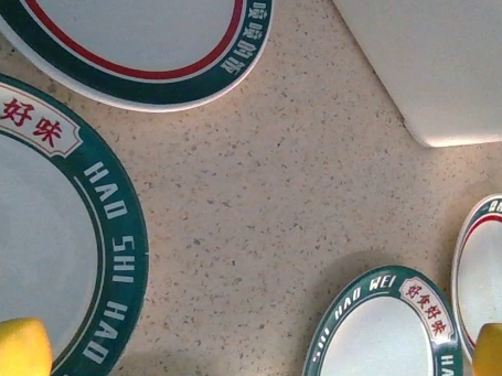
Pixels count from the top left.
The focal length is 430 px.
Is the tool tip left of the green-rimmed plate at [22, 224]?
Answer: No.
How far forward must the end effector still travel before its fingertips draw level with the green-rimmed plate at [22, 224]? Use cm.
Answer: 10.8 centimetres.
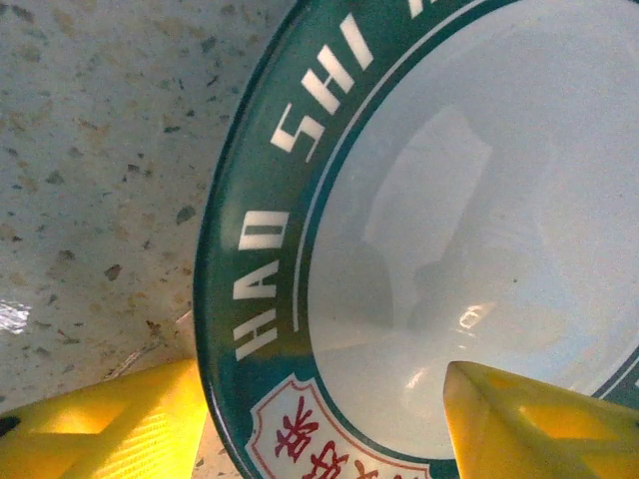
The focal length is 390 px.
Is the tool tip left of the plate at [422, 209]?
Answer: Yes.
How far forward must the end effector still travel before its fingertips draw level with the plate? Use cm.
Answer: 2.0 centimetres.
